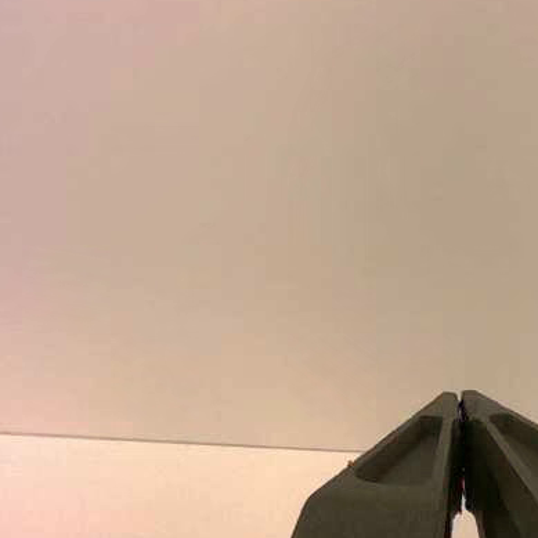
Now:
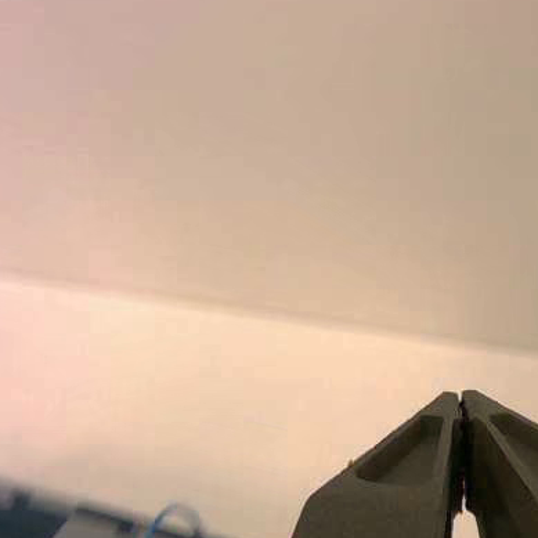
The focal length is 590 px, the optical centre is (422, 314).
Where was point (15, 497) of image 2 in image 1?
out of view
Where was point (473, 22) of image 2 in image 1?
[363, 162]
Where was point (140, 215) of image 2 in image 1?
[53, 355]
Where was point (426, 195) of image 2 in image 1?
[336, 315]
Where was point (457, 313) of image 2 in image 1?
[376, 425]
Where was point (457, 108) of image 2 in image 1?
[356, 235]
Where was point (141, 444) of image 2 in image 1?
out of view
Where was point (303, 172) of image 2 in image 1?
[217, 302]
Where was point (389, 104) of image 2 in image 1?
[294, 235]
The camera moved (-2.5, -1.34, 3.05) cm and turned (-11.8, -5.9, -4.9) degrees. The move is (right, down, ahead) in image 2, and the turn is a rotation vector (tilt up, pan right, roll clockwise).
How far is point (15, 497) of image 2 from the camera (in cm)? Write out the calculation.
Match in image 1: out of view, so can't triangulate
Depth by eye: about 40.8 cm
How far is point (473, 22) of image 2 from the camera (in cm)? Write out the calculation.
Match in image 1: (363, 162)
Lens distortion: small
Without the rotation = (363, 162) rotated by (11.8, 5.9, 4.9) degrees = (441, 22)
Shift in x = 441 - 473 = -32 px
Pixels from centre = 441 - 422 = 19 px
Depth = (focal length * move right - pixels from centre * move ahead) / shift = (590 * (-2.5) - 19 * 3.05) / (-32) = (-1475 - 57.95) / (-32) = -1532.95 / (-32) = 47.9 cm
